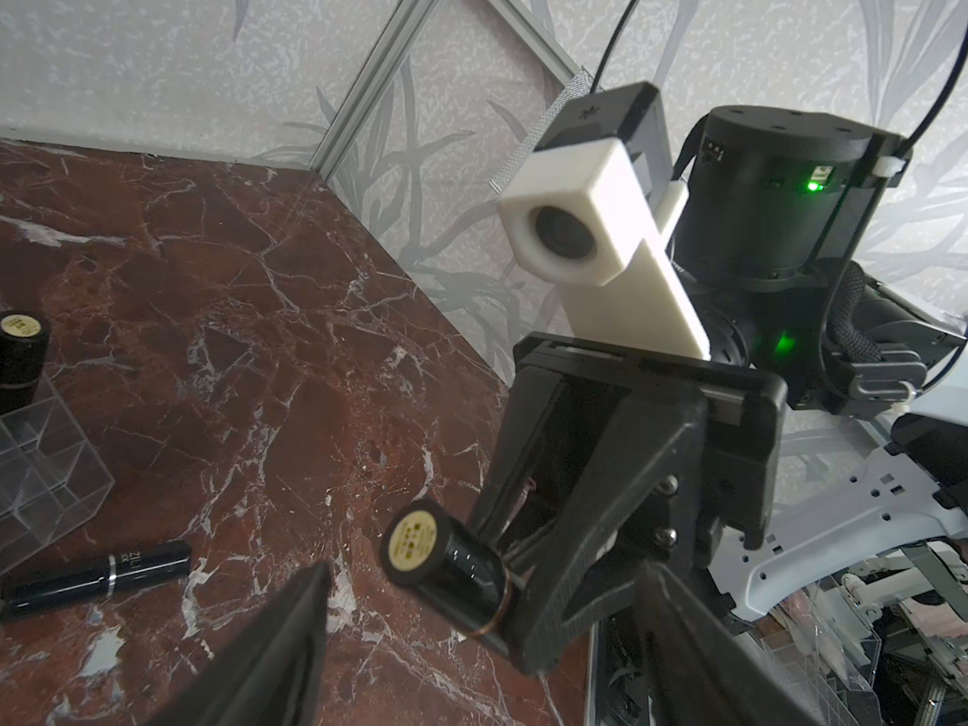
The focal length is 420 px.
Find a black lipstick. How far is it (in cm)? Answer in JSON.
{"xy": [444, 557], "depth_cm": 9.0}
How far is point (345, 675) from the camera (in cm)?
28.4
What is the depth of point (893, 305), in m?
0.20
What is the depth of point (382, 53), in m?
0.68
